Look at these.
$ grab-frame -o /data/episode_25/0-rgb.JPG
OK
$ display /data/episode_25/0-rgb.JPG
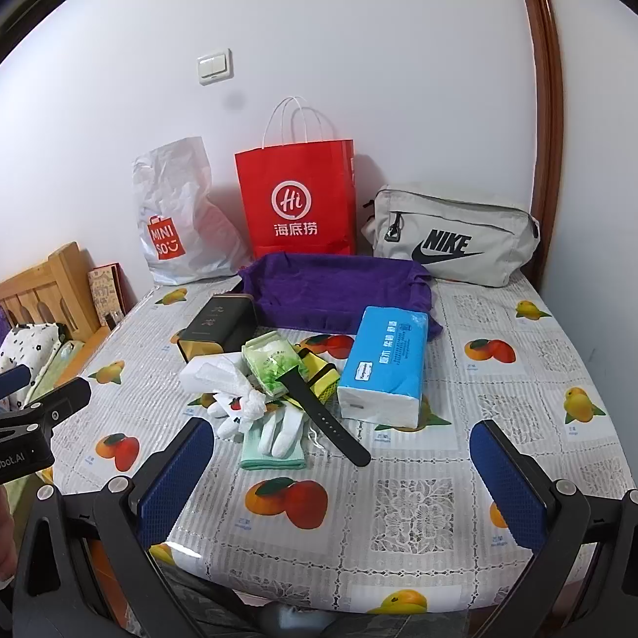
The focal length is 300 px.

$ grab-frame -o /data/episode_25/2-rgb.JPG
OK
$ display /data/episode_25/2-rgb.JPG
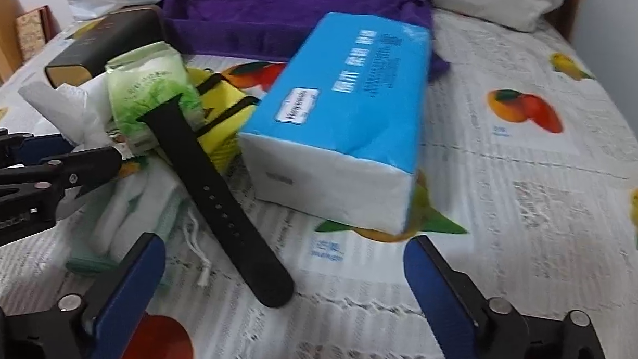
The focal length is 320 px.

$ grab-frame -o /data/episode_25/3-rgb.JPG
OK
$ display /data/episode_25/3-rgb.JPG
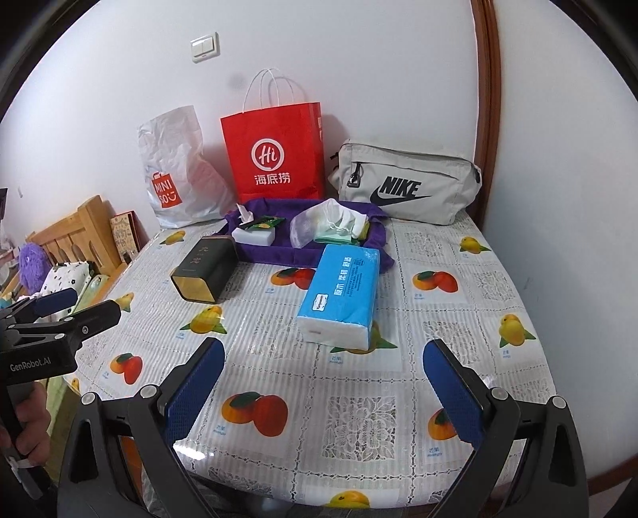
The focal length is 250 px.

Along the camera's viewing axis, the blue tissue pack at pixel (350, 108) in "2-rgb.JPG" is 6in out.
